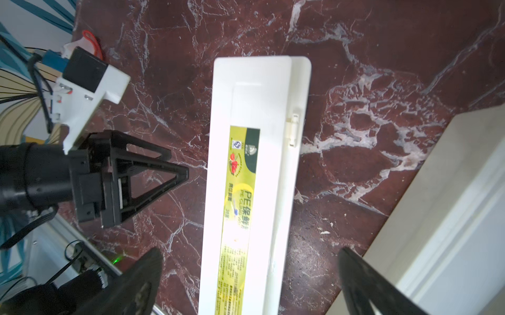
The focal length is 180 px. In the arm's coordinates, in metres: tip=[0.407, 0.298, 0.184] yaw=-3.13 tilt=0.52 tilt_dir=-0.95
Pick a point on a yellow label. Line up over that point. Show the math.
Yellow label: at (244, 137)
Where the gripper would land: (275, 207)
Gap right in the image ~ -0.031 m
Gap up in the image ~ 0.064 m
Image right, in the arm's axes = (cos(yaw), sin(yaw)) = (cos(-3.13), sin(-3.13)) = (-1.000, -0.012)
Image up, in the arm's axes = (-sin(yaw), cos(yaw)) = (0.012, -1.000)
Move = gap right * image right + gap up * image up = -0.031 * (-1.000, -0.012) + 0.064 * (0.012, -1.000) = (0.032, -0.064) m
New position = tip + move = (0.407, 0.298) + (0.032, -0.064) = (0.439, 0.234) m
Distance to move = sqrt(0.032**2 + (-0.064)**2) = 0.072 m
Lined up already (within 0.02 m)? 0.072 >= 0.02, so no
